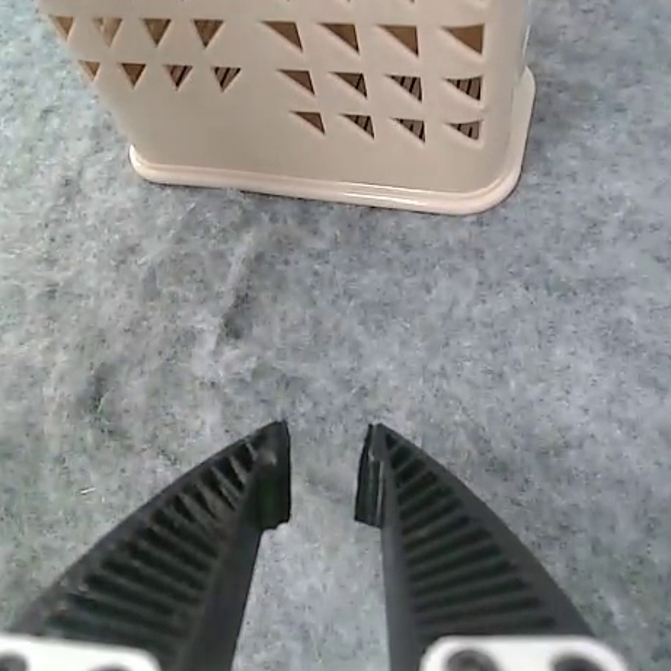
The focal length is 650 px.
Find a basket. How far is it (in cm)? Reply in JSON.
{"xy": [336, 121], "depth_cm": 19.5}
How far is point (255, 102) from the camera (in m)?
0.198
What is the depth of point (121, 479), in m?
0.189
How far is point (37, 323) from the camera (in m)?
0.220
